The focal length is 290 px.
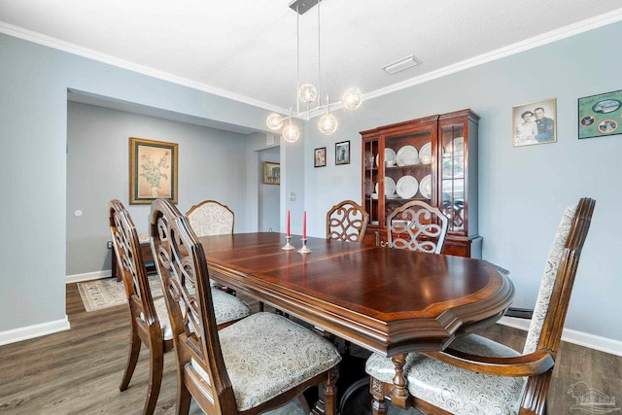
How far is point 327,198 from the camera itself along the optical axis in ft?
13.7

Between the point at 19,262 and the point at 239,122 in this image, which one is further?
the point at 239,122

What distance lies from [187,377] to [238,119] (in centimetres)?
320

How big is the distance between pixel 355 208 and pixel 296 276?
4.52 ft

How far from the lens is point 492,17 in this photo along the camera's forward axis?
2.14m

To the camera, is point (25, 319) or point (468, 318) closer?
point (468, 318)

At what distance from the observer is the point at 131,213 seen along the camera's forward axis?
174 inches

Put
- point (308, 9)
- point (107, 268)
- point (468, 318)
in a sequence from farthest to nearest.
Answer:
point (107, 268) > point (308, 9) > point (468, 318)

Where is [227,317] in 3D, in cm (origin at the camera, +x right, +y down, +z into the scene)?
(-46, 61, 160)

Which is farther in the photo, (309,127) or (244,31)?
(309,127)

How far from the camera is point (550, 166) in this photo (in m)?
2.41

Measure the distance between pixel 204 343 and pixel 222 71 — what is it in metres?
2.92

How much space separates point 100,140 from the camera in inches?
162

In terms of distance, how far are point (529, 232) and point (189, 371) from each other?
279 cm

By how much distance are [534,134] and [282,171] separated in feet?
9.66

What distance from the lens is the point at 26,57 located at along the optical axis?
236cm

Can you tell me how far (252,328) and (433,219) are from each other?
2156 mm

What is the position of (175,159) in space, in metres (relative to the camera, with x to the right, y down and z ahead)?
(-2.24, -0.79, 4.77)

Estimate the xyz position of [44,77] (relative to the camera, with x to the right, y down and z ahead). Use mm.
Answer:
(-2236, -1091, 2420)

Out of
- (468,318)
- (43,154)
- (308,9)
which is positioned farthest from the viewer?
(43,154)

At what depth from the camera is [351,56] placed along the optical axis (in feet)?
8.91

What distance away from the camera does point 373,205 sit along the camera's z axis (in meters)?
3.34

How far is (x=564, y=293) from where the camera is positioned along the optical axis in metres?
0.77
